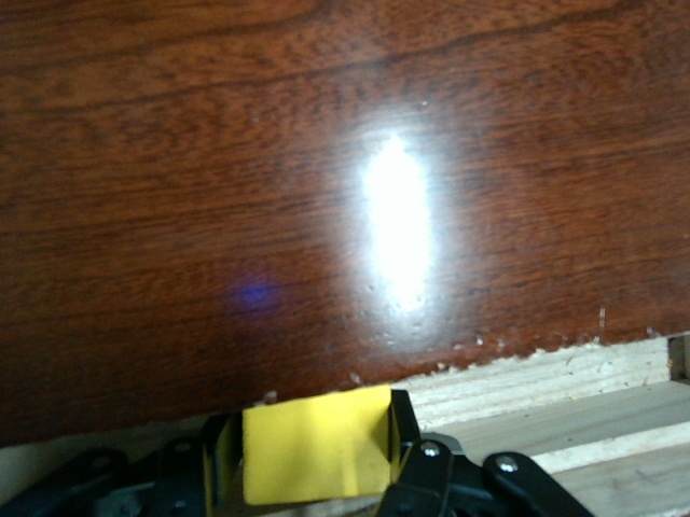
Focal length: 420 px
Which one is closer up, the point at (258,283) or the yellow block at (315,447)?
The point at (258,283).

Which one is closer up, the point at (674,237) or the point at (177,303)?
The point at (177,303).

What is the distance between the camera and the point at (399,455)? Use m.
0.119 m.

